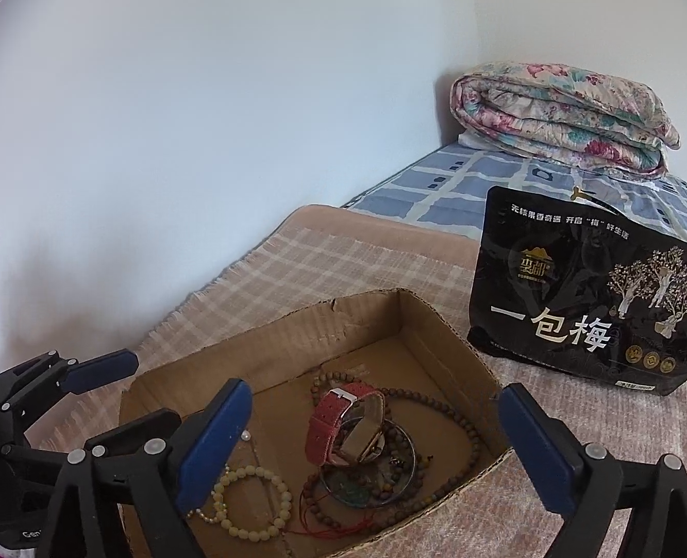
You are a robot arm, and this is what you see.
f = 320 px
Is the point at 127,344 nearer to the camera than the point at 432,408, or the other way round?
The point at 432,408 sits closer.

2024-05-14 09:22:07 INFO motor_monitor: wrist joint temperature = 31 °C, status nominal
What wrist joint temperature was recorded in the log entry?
31 °C

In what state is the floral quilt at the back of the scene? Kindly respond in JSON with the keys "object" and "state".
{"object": "floral quilt", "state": "folded"}

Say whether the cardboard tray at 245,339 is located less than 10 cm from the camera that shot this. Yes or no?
no

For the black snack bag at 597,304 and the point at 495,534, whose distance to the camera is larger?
The more distant is the black snack bag at 597,304.

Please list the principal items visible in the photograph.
The photograph shows a cardboard box holding beaded jewellery and a red-strapped item, a black printed bag, a floral quilt, a checked cloth and parts of a gripper.

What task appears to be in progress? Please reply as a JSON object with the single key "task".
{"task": "reaching towards a box of jewellery, apparently to pick up or sort its contents"}

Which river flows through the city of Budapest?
The Danube flows through Budapest.

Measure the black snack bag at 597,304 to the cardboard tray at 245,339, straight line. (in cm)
28.6 cm

